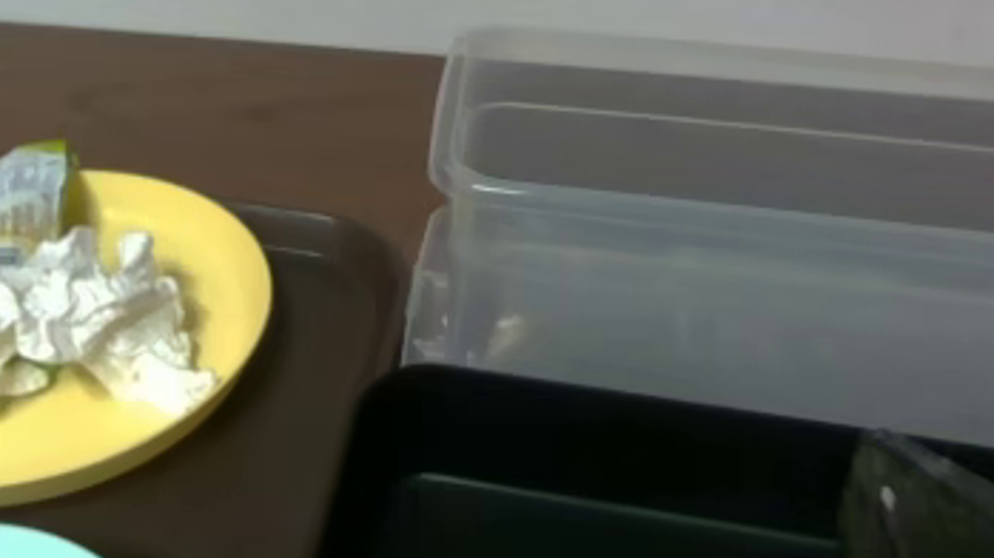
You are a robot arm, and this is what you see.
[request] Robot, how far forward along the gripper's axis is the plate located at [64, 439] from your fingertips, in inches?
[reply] Ignoring sideways offset, the plate located at [64, 439] is ahead of the fingertips along the tool axis by 6.9 in.
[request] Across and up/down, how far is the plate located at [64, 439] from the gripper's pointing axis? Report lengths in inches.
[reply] To center the plate located at [64, 439] on the tool axis, the gripper moves 4.1 in to the left and 5.4 in down.
